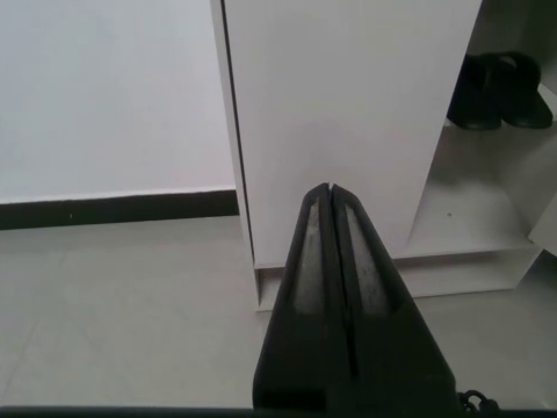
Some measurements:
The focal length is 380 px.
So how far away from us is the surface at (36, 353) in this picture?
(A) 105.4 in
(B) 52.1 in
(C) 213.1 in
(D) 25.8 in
D

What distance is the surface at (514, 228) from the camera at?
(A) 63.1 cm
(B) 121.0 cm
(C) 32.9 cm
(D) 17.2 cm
A

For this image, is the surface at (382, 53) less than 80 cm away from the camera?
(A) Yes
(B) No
A

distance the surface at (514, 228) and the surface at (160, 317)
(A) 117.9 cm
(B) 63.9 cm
B

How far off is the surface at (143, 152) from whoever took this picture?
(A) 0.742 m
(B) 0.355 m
A

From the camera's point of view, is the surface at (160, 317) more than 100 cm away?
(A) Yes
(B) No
B

